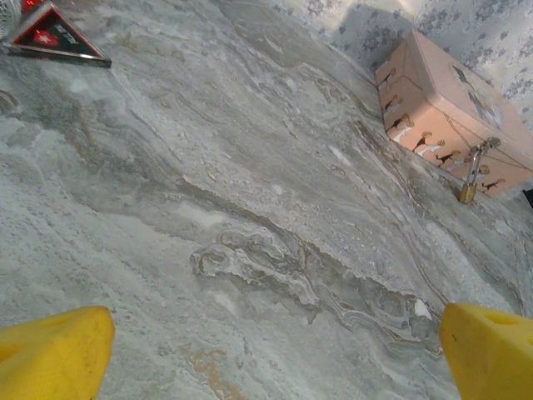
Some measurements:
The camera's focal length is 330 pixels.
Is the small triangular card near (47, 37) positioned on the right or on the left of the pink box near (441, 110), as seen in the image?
Left

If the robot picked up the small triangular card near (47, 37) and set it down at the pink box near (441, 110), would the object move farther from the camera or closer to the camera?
Farther

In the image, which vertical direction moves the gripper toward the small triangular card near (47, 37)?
Up

